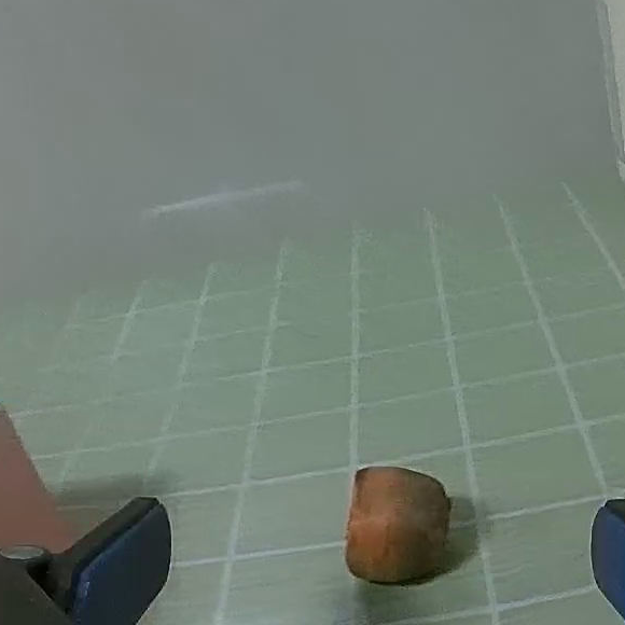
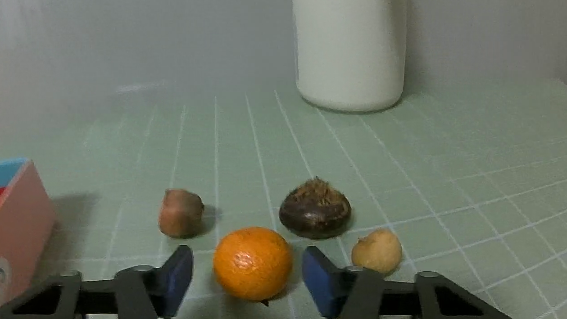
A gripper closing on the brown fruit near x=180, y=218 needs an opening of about 1 in.
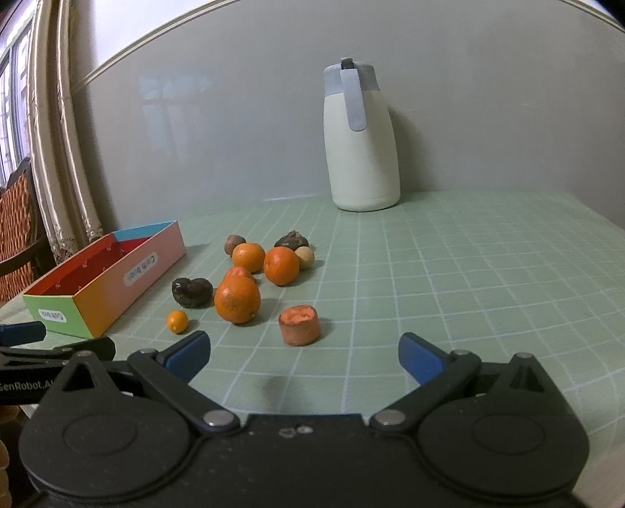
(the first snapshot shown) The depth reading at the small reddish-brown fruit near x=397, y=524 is 8 in.
